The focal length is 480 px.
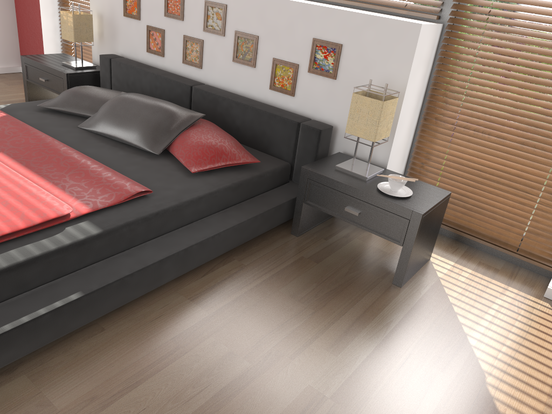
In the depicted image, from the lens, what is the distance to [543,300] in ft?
8.14

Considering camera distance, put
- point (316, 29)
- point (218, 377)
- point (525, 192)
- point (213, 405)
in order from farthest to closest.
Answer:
point (316, 29) → point (525, 192) → point (218, 377) → point (213, 405)

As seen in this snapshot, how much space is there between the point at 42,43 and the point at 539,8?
448 cm

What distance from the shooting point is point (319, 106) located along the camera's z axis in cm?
293

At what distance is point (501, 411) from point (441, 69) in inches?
70.0

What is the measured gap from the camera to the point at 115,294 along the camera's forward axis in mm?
1891

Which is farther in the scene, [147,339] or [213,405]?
[147,339]

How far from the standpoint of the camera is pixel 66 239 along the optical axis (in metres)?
1.88

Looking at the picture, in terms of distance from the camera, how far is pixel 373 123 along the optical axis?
2411 mm

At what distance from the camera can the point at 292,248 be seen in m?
2.63

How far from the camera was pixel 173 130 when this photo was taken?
2802mm

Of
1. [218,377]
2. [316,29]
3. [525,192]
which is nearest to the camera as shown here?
[218,377]

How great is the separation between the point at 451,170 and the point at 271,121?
112 centimetres

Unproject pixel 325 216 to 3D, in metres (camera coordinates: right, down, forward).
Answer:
(0.30, 0.06, 2.95)

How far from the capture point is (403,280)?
7.88ft

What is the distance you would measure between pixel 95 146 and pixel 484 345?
2283 millimetres

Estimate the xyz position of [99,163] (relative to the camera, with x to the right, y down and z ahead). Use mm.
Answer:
(-913, -225, 2480)

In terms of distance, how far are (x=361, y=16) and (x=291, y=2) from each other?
476 millimetres

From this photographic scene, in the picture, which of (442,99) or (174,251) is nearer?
(174,251)

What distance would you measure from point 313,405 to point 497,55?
2.00 m

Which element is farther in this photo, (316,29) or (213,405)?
(316,29)

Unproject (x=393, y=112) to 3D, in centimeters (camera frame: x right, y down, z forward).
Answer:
(61, -49, 249)

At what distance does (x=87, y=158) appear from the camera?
2502 millimetres
